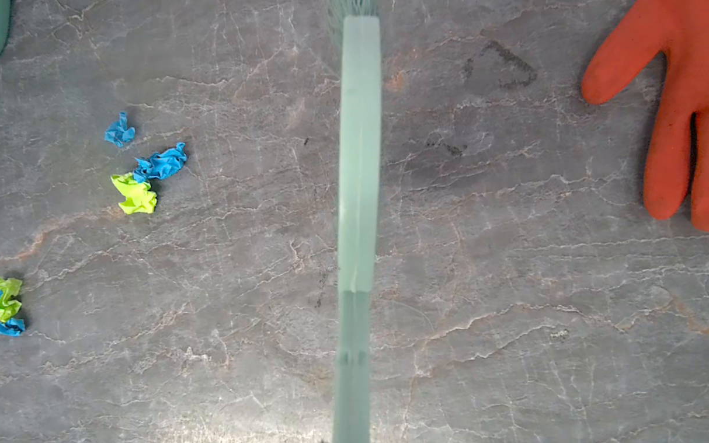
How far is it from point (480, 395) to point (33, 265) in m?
0.370

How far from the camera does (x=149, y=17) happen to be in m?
0.333

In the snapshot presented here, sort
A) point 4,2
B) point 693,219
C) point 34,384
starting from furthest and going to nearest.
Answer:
1. point 4,2
2. point 34,384
3. point 693,219

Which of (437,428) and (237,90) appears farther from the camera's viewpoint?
(237,90)

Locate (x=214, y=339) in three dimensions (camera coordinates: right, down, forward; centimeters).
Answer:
(-10.8, 8.6, 29.6)

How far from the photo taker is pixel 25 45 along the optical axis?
1.143 ft

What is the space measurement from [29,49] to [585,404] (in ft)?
1.683

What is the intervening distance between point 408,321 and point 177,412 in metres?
0.191

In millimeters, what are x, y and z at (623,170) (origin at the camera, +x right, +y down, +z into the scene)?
(180, -31, 270)

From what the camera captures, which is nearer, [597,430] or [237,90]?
[597,430]

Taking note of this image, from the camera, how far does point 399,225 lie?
286 millimetres

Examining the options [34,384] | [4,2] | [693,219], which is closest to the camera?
[693,219]

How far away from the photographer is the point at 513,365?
0.265 metres

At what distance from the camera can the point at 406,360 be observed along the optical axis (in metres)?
0.274

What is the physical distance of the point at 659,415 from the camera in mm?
250

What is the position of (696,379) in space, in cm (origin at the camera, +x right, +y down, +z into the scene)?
(21.8, 9.5, 25.0)

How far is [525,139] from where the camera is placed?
280mm

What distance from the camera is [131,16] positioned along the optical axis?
33.6 cm

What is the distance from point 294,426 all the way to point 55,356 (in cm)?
20.8

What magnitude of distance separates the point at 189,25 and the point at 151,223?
15.3 centimetres

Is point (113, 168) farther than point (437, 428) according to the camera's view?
Yes

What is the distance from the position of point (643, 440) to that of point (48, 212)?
1.550ft

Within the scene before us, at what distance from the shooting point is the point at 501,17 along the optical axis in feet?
0.959
